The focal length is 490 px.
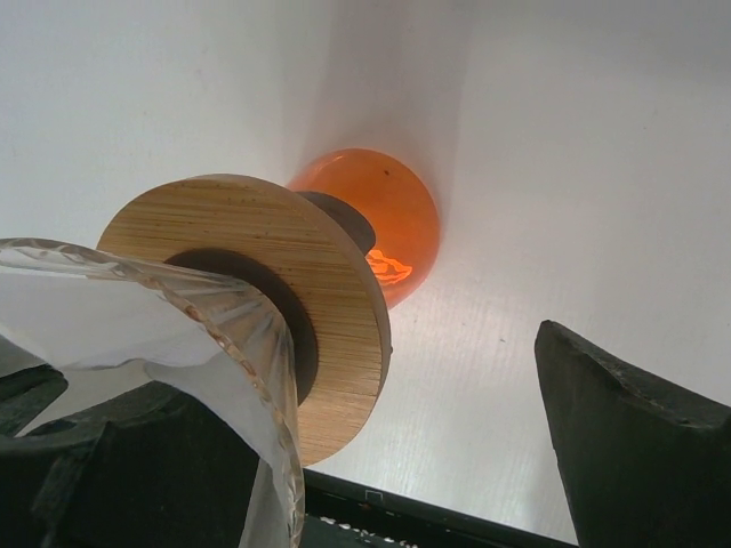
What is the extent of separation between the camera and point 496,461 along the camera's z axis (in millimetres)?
316

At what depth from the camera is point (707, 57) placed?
20.6cm

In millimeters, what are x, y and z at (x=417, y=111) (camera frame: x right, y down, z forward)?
(27, -84, 253)

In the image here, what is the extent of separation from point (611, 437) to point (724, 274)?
0.662 ft

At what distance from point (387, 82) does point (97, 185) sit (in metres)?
0.200

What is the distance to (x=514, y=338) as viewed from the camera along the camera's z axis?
11.07 inches

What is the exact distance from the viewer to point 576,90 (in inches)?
8.94

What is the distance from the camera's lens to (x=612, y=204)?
239 millimetres

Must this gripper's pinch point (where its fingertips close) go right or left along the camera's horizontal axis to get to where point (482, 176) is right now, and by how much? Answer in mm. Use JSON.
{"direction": "right", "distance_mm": 48}

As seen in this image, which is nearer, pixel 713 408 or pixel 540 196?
pixel 713 408

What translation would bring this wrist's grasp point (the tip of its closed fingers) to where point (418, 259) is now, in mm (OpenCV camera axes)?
(16, -25, 117)

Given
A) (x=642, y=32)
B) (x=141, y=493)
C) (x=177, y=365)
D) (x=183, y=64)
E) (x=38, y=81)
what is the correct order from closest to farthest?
(x=141, y=493)
(x=177, y=365)
(x=642, y=32)
(x=183, y=64)
(x=38, y=81)

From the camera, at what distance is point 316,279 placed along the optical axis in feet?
0.456

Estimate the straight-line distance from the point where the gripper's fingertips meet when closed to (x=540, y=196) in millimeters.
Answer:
139

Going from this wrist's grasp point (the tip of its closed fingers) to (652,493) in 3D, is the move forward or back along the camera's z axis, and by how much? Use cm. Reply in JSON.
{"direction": "back", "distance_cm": 7.5}

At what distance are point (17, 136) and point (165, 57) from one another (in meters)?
0.124

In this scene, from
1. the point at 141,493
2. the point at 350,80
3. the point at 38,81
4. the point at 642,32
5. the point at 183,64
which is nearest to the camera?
the point at 141,493

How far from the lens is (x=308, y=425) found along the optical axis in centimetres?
15.8

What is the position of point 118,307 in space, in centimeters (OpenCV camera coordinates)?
(-4.7, 0.6, 9.9)

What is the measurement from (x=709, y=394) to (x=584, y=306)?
0.088 metres

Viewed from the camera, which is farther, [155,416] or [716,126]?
[716,126]

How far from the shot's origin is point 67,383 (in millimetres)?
125

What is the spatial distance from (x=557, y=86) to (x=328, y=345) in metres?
0.173

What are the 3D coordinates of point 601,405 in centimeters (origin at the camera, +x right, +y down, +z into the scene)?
(4.7, 2.7, 9.5)

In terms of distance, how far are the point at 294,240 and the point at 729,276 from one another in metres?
0.228

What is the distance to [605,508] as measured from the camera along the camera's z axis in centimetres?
9.3

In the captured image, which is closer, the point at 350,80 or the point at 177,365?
the point at 177,365
